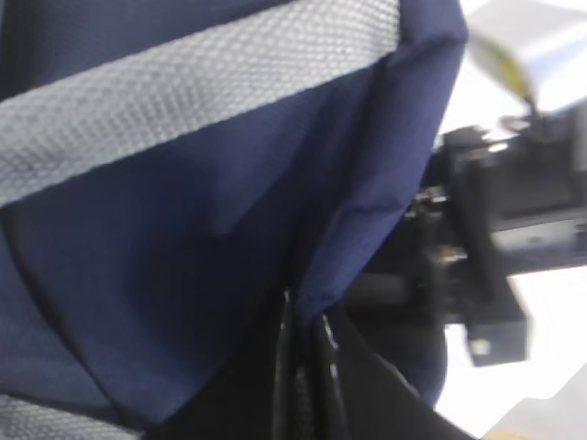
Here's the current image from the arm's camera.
Q1. If you measured from the camera, how much farther would the spot at x=536, y=388 be than the spot at x=263, y=352?
1) 21.0 centimeters 2) 66.1 centimeters 3) 11.9 centimeters 4) 37.3 centimeters
A1. 4)

Q2. the camera and the spot at x=421, y=417 less than 10 centimeters apart?
1) No 2) Yes
A2. 2)

Q3. Find out if the spot at x=329, y=313 is farther than 5.1 centimeters from the camera
1) Yes 2) No
A3. 1)

Q4. Distance of the spot at x=268, y=335 from the lens?
1) 13.6 centimeters 2) 9.1 centimeters 3) 6.1 centimeters
A4. 2)

Q5. distance camera the spot at x=271, y=420
1) 6.5 centimeters 2) 3.2 centimeters 3) 4.6 centimeters 4) 9.1 centimeters
A5. 1)

